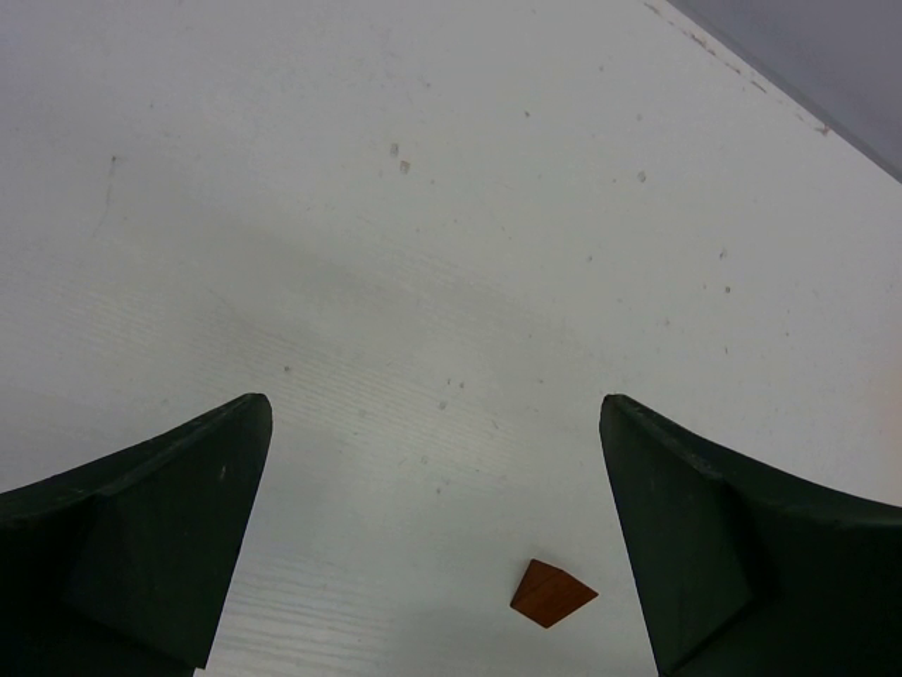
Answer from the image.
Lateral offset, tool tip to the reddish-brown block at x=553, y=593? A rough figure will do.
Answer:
right 6 centimetres
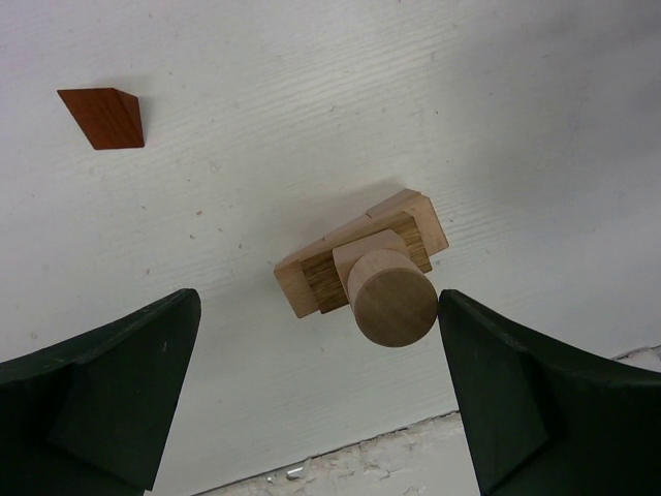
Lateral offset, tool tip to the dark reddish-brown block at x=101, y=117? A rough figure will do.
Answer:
left 12 centimetres
